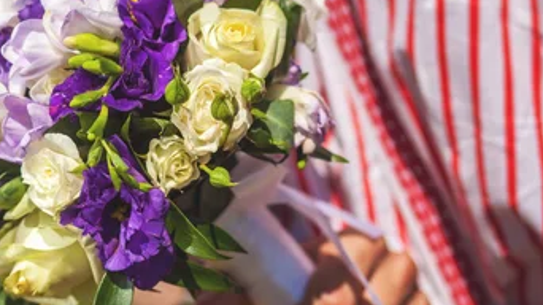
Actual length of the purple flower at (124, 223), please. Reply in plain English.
The actual length of the purple flower at (124, 223) is close to 6.6 centimeters.
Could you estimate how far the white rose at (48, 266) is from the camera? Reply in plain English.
Measured from the camera, the white rose at (48, 266) is 66.4 centimeters away.
